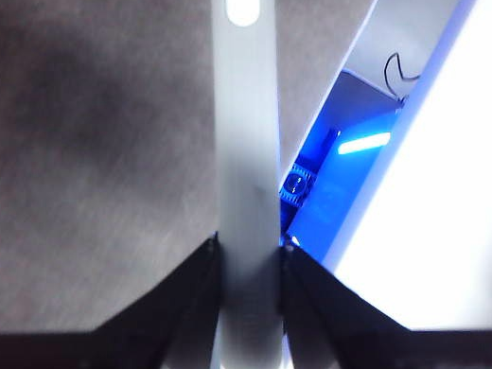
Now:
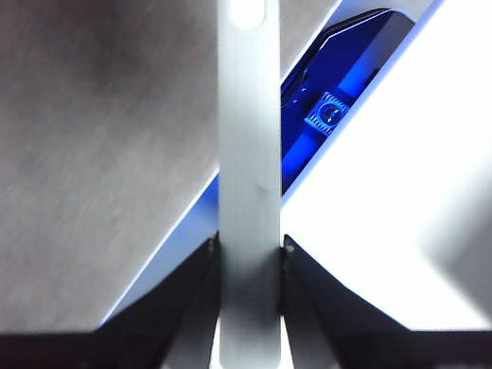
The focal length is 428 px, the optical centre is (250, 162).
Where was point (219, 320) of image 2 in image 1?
moved
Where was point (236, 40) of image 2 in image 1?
moved
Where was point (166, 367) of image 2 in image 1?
on the gripper
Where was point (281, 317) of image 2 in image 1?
moved
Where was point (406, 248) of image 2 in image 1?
out of view
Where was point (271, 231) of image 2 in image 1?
moved
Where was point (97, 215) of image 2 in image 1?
out of view
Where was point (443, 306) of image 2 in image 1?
out of view
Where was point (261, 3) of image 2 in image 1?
moved
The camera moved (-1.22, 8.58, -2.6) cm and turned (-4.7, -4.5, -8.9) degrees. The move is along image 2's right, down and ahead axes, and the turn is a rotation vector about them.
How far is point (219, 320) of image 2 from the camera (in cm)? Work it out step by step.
Match in image 1: it moved, so can't triangulate
Estimated depth ≈ 11.8 cm
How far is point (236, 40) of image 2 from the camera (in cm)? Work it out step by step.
Match in image 1: it moved, so can't triangulate
Estimated depth ≈ 11.2 cm
